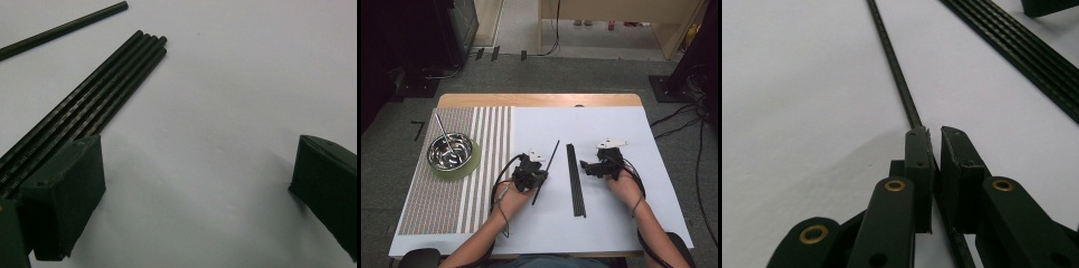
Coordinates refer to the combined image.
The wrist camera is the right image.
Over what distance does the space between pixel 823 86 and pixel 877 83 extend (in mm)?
27

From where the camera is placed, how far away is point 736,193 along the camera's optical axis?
0.338 feet

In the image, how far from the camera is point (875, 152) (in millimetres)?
114

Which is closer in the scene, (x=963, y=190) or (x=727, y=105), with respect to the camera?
(x=963, y=190)

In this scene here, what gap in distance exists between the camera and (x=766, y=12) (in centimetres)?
13.9

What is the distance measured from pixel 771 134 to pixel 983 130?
0.102 meters

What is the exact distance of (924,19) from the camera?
147 mm

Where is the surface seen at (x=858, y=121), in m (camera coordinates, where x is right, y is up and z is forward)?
(-0.020, 0.006, 0.119)

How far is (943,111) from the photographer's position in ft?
0.410

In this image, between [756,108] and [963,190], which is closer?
[963,190]

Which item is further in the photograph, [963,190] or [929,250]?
[929,250]

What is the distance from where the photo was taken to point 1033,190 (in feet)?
0.371

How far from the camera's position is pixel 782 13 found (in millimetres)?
139

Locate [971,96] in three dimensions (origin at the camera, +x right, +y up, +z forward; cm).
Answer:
(3.9, 2.0, 13.0)

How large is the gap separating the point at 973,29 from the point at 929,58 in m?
0.038

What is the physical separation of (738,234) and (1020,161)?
0.128 m

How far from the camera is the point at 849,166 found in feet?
0.363

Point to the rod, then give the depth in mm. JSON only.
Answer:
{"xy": [895, 67], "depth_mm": 132}
